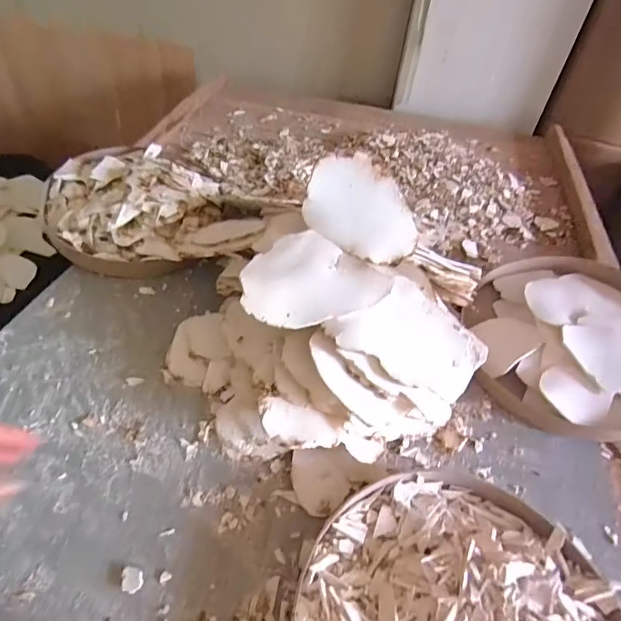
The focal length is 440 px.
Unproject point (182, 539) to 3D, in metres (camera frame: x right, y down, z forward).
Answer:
(-0.132, 0.236, 0.452)

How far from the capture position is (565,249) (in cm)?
83.7

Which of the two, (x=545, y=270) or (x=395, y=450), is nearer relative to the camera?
(x=395, y=450)

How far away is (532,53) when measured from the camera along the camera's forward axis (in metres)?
1.091

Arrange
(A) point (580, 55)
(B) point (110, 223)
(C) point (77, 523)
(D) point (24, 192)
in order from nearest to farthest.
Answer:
(C) point (77, 523) → (B) point (110, 223) → (A) point (580, 55) → (D) point (24, 192)

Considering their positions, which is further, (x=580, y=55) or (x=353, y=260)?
(x=580, y=55)

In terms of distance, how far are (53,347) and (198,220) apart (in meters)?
0.297

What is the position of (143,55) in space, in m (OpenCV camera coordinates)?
(-0.512, -0.783, 1.349)

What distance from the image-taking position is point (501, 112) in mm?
1190

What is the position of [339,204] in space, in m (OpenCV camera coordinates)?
(0.038, -0.138, 0.571)

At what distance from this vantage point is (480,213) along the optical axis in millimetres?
877

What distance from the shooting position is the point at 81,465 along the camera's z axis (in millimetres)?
496

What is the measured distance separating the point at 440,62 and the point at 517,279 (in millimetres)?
720

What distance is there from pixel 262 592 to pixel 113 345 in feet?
1.225

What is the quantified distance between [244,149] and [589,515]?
0.915m

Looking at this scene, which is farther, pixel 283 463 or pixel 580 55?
pixel 580 55

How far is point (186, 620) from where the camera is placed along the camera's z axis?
405 mm

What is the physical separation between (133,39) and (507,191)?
1.199m

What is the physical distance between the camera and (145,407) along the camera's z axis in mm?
555

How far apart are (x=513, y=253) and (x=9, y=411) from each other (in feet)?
2.733

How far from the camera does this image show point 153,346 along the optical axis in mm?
623

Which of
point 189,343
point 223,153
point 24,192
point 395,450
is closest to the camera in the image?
point 395,450

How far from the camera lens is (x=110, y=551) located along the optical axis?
0.435 metres
